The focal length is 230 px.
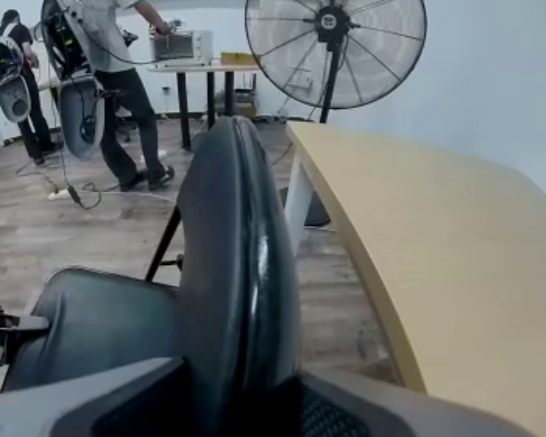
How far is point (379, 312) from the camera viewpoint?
0.724 ft

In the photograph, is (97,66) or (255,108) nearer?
(97,66)

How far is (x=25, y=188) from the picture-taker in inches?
57.93

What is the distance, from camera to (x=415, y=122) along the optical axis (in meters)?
1.456

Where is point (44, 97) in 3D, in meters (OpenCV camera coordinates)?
(-2.920, -1.768, 2.123)

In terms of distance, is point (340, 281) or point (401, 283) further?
point (340, 281)

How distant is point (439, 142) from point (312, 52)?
87.9 centimetres

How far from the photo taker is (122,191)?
155.2 centimetres

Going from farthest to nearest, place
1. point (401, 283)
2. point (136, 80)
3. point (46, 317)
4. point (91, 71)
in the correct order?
point (136, 80) > point (91, 71) > point (46, 317) > point (401, 283)

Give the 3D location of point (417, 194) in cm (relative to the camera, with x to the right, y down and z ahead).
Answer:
(24.1, -4.4, 37.5)

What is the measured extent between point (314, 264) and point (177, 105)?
2.757 metres

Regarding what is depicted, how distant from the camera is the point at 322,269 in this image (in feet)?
4.071

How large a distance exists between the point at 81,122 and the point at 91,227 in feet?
2.138

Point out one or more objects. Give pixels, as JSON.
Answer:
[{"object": "large standing fan", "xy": [334, 10]}, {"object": "seat", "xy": [99, 319]}, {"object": "backrest", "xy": [244, 306]}]

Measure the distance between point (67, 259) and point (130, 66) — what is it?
1206mm

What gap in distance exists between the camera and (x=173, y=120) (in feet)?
9.362

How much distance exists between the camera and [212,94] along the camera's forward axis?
230.2 cm

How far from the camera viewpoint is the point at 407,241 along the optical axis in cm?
27.5
